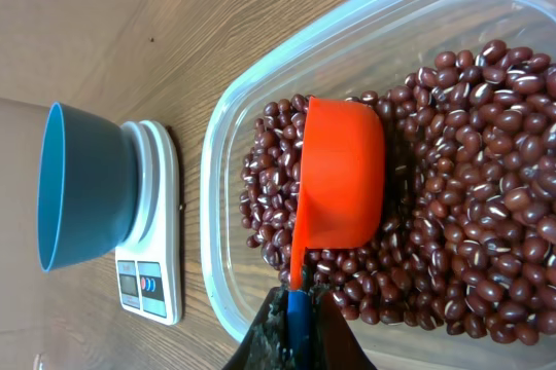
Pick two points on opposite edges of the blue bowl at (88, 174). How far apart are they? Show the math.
Physical size ≈ 14.0 cm
Opposite edges: (82, 262), (92, 115)
Size in pixels = √((92 - 82)² + (262 - 115)²) = 147 px
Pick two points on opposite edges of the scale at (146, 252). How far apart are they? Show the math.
Physical size ≈ 21.4 cm
Opposite edges: (145, 120), (149, 318)
Size in pixels = √((149 - 145)² + (318 - 120)²) = 198 px
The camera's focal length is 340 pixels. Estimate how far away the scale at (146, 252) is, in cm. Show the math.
Depth = focal length · physical size / size in pixels = 340 · 21.4 / 198 = 36.7 cm
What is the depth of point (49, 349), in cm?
82.0
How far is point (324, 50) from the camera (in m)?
0.119
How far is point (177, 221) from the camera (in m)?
0.340
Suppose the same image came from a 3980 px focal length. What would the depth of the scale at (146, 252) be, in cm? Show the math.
Depth = focal length · physical size / size in pixels = 3980 · 21.4 / 198 = 430.2 cm
